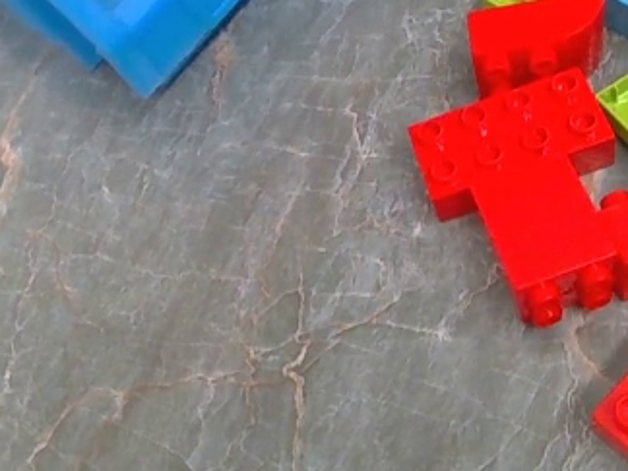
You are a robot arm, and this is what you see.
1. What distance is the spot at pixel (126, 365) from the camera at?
11.4 inches.
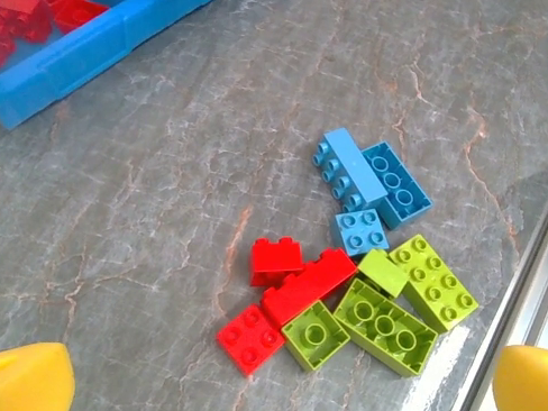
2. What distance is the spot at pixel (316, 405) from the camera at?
10.9 inches.
